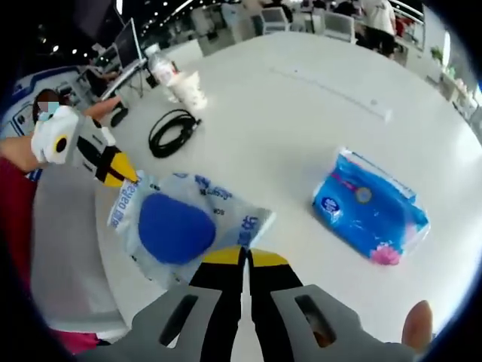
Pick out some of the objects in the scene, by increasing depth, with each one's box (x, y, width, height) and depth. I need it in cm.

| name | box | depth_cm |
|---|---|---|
| blue wet wipes pack | [108, 170, 167, 119] | 16.2 |
| clear plastic bottle | [145, 43, 33, 43] | 28.0 |
| coiled black cable | [148, 109, 53, 49] | 28.7 |

